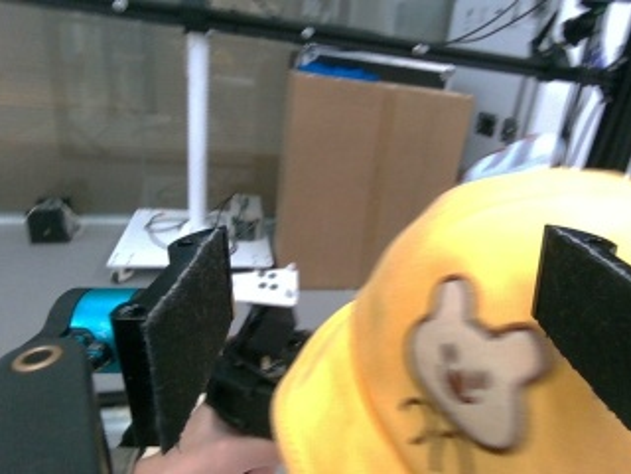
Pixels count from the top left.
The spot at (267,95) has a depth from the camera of 1.87 m.
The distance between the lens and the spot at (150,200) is 1.94 m.
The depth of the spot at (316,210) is 1.66 m.
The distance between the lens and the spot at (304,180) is 1.60 m.
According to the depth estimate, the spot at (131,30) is 1.66 m from the camera.
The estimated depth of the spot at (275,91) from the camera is 1.87 m.
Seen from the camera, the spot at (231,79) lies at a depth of 1.81 m.
